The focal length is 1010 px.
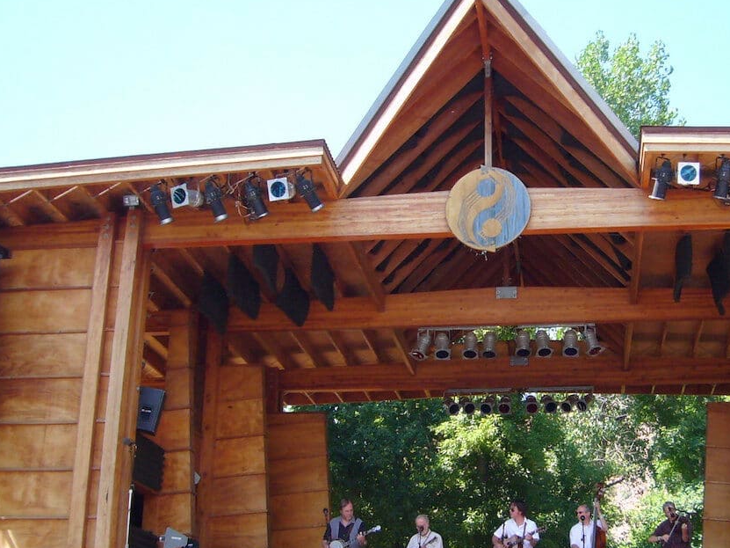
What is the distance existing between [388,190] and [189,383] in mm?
3158

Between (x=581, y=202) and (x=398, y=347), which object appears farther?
(x=398, y=347)

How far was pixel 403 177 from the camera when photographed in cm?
1044

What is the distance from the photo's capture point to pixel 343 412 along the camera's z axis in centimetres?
2142

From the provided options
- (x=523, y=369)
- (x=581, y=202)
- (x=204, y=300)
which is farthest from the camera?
(x=523, y=369)

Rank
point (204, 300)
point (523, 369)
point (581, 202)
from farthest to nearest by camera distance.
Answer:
1. point (523, 369)
2. point (204, 300)
3. point (581, 202)

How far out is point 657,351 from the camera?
13647 mm

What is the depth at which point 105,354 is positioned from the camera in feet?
28.9

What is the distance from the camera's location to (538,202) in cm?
849

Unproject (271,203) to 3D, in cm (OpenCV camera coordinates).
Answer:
(-80, -61, 896)

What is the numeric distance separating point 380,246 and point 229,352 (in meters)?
3.17

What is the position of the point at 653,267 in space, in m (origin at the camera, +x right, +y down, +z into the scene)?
(3.23, -0.07, 11.10)

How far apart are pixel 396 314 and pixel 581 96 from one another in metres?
4.45

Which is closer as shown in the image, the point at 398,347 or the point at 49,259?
the point at 49,259

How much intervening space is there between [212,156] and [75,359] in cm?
207

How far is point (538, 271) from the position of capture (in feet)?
47.9

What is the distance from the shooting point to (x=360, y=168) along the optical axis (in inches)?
348

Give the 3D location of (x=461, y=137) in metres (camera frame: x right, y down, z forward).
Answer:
(1.03, -1.45, 10.80)

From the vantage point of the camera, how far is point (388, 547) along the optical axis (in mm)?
20003

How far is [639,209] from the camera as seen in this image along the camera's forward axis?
27.3 feet

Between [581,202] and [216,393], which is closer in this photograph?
[581,202]

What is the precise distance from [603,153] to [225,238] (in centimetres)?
338

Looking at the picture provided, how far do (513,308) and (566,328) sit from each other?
2625 millimetres
